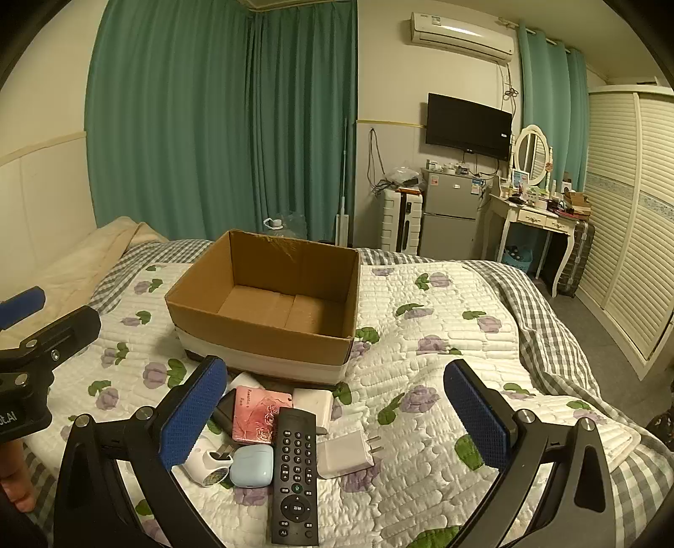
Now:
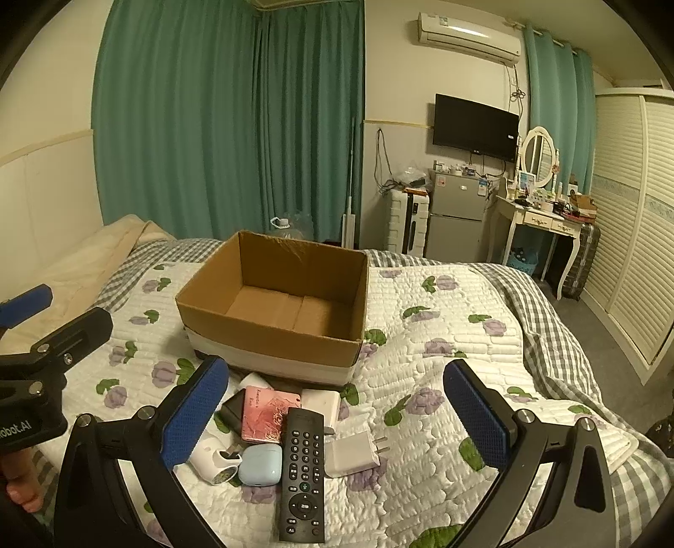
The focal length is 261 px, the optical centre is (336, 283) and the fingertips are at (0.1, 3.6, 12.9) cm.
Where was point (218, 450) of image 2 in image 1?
[208, 451]
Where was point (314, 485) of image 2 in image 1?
[306, 486]
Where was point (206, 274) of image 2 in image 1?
[196, 274]
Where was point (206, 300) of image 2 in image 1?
[197, 300]
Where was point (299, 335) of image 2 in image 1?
[290, 333]
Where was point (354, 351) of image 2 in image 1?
[345, 348]
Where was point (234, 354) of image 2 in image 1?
[225, 354]
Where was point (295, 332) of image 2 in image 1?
[287, 330]
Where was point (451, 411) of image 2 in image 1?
[447, 410]
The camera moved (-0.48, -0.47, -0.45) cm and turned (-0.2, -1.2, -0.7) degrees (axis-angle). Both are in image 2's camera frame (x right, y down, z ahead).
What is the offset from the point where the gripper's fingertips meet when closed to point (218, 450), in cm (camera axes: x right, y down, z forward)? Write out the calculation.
Same point in image 1: (208, 451)
Lens distortion: too large to triangulate
Estimated depth ≈ 18.7 cm
Right of the camera ≈ -11.0 cm
Down from the camera ≈ 15.6 cm
From the fingertips = (right, down, depth) - fingertips = (-11.0, 15.6, 18.7) - (0.1, 3.6, 12.9) = (-11.1, 12.0, 5.8) cm
If I closed now, would that point be between the fingertips? no
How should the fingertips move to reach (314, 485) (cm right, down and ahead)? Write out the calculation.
Same point in image 1: (306, 486)
Lens distortion: too large to triangulate
Estimated depth ≈ 18.5 cm
Right of the camera ≈ -2.0 cm
Down from the camera ≈ 18.5 cm
From the fingertips = (right, down, depth) - fingertips = (-2.0, 18.5, 18.5) - (0.1, 3.6, 12.9) = (-2.1, 14.9, 5.6) cm
If I closed now, would that point be between the fingertips? no
